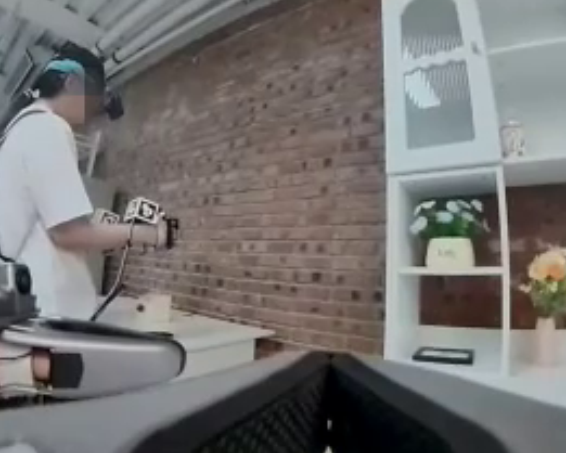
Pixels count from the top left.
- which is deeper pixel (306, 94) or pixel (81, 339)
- pixel (306, 94)
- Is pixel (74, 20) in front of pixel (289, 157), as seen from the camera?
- nope
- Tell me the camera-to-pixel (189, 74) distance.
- 2.07 meters
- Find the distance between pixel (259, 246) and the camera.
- 1.48 meters
